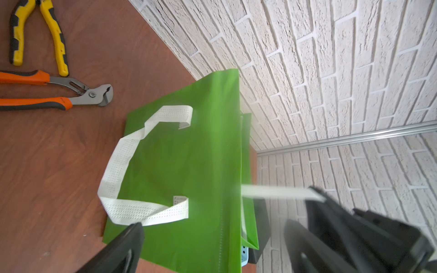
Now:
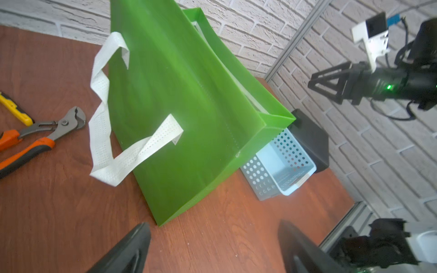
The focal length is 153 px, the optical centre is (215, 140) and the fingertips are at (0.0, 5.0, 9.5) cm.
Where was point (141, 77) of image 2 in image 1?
[185, 148]
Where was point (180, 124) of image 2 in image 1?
[188, 212]
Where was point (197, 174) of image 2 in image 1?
[174, 254]
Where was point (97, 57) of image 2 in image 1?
[163, 110]
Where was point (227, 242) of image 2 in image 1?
out of view
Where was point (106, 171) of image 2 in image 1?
[113, 204]
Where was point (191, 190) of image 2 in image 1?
[160, 258]
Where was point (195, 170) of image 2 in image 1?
[174, 250]
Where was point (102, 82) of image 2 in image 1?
[155, 124]
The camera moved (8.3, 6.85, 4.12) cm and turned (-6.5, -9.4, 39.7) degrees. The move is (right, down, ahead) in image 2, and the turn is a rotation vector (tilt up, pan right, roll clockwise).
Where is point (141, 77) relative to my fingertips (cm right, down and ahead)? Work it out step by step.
Match in image 1: (185, 148)
Lens distortion: small
Without the rotation = (185, 148) rotated by (6.5, 9.4, -39.7) degrees = (215, 141)
Parallax in x = 215 - 141 = 74 px
Pixels from centre = 215 - 215 = 0 px
Depth = (focal length * move right - pixels from centre * move ahead) / parallax = (153 * 8.3 - 0 * 4.12) / 74 = (1269.9 - 0) / 74 = 1269.9 / 74 = 17.2 cm
Right of the camera ≈ -8.2 cm
Down from the camera ≈ -6.7 cm
Offset = (right, down, depth) - fingertips = (-8.2, -6.7, 17.2) - (0.0, 5.0, 9.5) = (-8.2, -11.7, 7.7) cm
Is that point where the fingertips would close? no
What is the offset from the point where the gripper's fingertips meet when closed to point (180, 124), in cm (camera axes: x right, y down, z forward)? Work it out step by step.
Match in image 1: (188, 212)
Lens distortion: small
Without the rotation = (188, 212) rotated by (6.5, 9.4, -39.7) degrees = (257, 186)
Parallax in x = 257 - 180 = 77 px
Pixels from centre = 257 - 215 = 42 px
Depth = (focal length * move right - pixels from centre * move ahead) / parallax = (153 * 8.3 - 42 * 4.12) / 77 = (1269.9 - 173.04) / 77 = 1096.86 / 77 = 14.2 cm
Right of the camera = (x - centre x) * depth / focal length = (180 - 215) * 14.2 / 153 = -3.2 cm
Down from the camera = (y - centre y) * depth / focal length = (124 - 140) * 14.2 / 153 = -1.5 cm
Offset = (right, down, depth) - fingertips = (-3.2, -1.5, 14.2) - (0.0, 5.0, 9.5) = (-3.2, -6.5, 4.7) cm
Is that point where the fingertips would close? no
